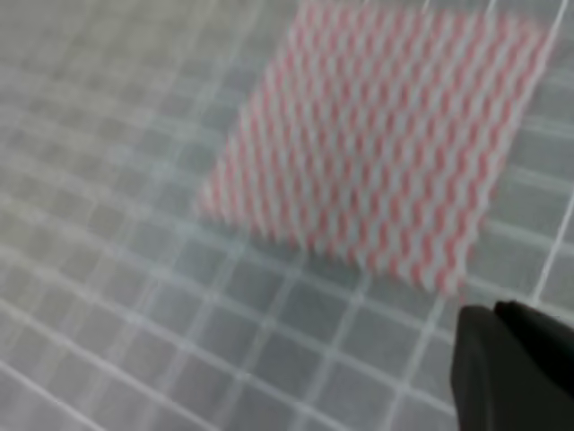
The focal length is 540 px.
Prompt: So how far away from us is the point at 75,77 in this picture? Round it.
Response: 46 cm.

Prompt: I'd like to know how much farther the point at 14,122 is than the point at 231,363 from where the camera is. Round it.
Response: 13 cm.

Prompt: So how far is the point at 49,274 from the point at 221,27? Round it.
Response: 23 cm.

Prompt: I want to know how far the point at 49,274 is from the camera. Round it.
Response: 40 cm.

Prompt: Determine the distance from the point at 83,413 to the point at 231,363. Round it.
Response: 10 cm.

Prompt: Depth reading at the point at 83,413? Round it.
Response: 35 cm.

